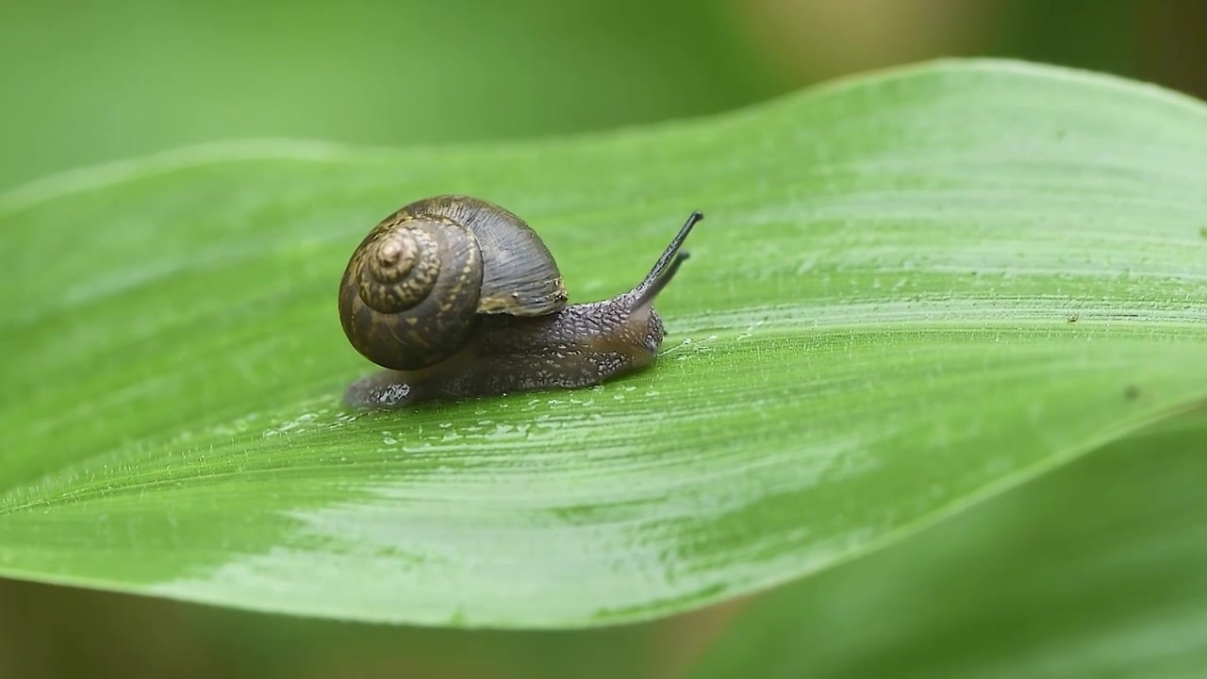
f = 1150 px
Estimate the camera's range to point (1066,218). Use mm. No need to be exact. 105 millimeters
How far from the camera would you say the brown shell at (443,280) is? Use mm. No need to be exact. 101 millimeters
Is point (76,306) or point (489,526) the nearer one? point (489,526)
